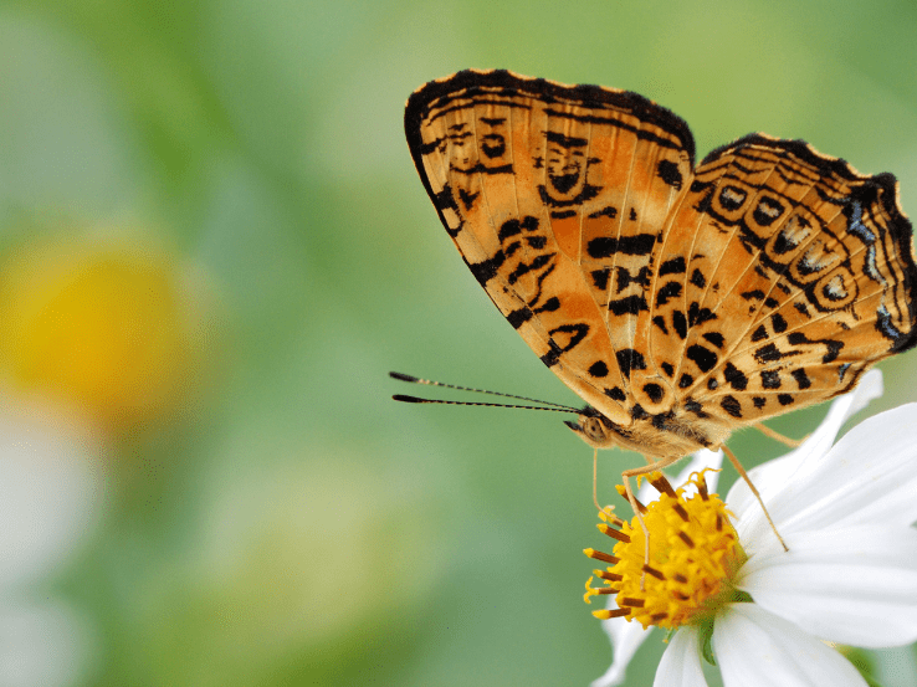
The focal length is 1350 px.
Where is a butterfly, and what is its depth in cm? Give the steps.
Position in the image: (666, 256)
Opposite edges: (409, 144), (905, 349)
Size in the image = √((905 - 409)² + (349 - 144)²) = 537 px
True size ≈ 3.2 cm
Distance from the camera = focal length × true size / size in the image = 1350 × 3.2 / 537 = 8.0 cm
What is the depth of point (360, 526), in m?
0.11
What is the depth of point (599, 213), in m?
0.08
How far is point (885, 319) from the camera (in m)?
0.08
